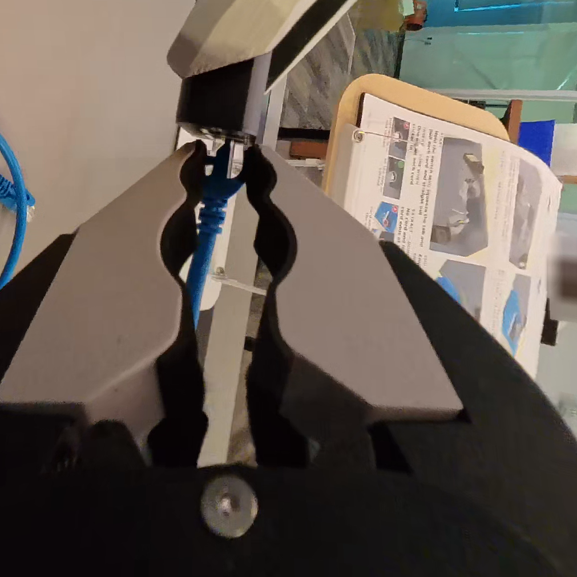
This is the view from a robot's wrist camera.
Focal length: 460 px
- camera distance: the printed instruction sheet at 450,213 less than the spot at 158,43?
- no
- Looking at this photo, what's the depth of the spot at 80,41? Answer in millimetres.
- I'd estimate 291 mm.
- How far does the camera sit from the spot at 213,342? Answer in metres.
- Approximately 0.640 m.
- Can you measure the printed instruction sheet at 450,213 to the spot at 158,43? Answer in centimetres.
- Roughly 34.8 cm in a straight line.
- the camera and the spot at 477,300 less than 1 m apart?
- yes
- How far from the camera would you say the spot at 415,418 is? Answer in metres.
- I'd estimate 0.071 m.
